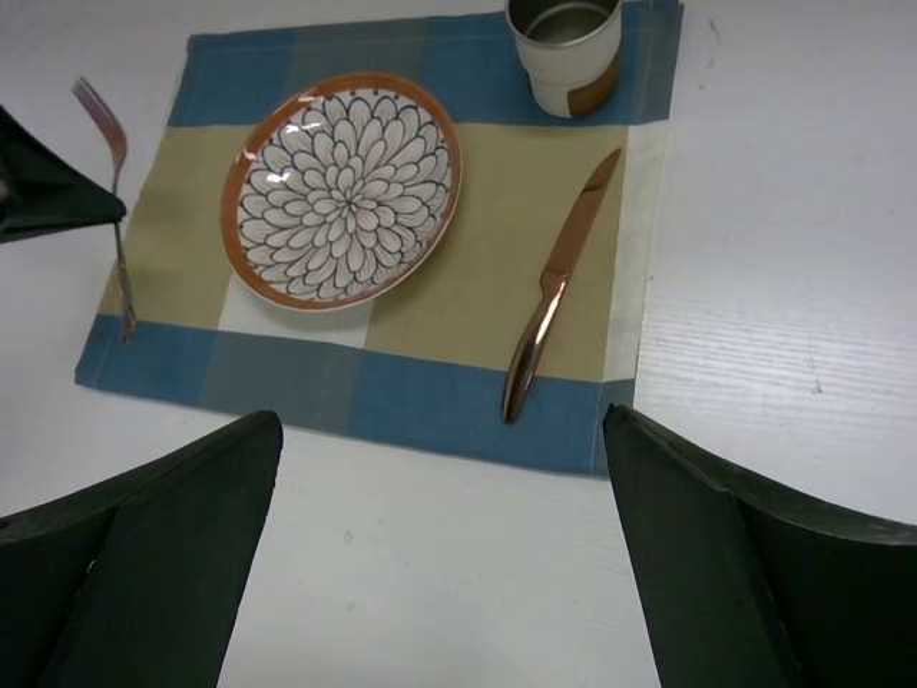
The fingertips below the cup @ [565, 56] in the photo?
yes

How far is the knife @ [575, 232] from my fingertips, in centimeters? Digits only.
29.0

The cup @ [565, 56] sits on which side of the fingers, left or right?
right

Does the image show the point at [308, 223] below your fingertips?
no

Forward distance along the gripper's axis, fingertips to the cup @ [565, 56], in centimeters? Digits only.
30.5

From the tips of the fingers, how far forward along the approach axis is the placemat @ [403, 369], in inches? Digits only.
6.9

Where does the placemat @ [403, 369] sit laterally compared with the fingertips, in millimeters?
36 to the left

